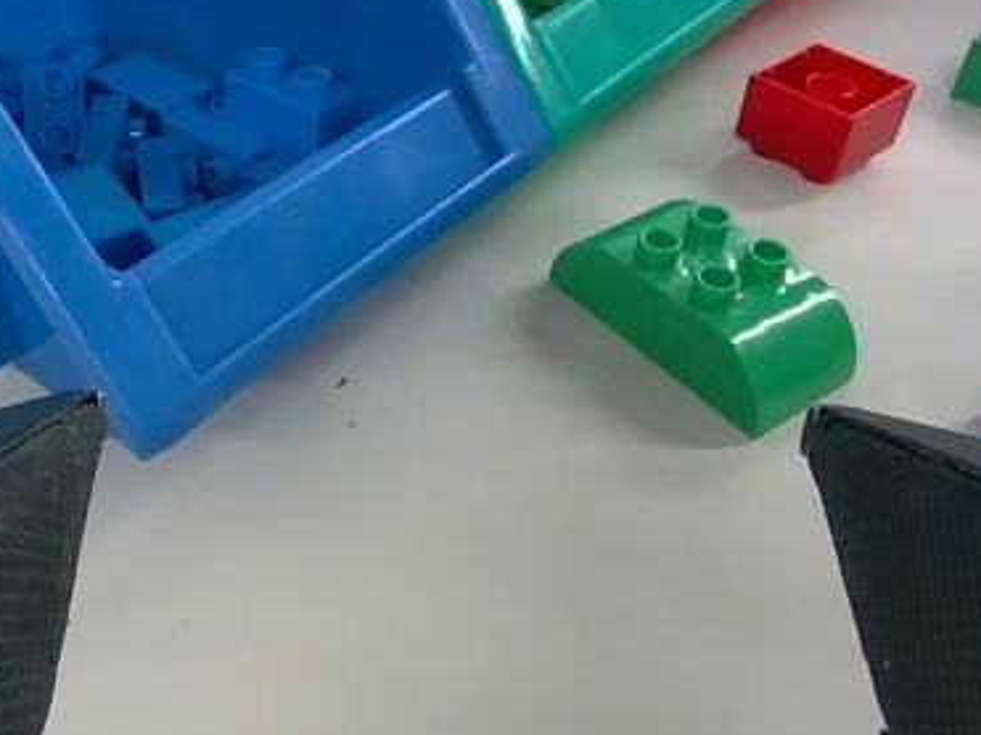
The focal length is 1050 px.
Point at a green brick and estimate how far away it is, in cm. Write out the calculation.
Pixel: (715, 300)
Edge pixels: (618, 225), (831, 390)
Apparent size = √((831 - 618)² + (390 - 225)²) = 269 px
Actual size ≈ 5.8 cm
Depth = focal length × actual size / apparent size = 1050 × 5.8 / 269 = 22.6 cm
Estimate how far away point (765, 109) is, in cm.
28.4
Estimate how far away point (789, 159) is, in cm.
28.6
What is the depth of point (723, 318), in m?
0.212
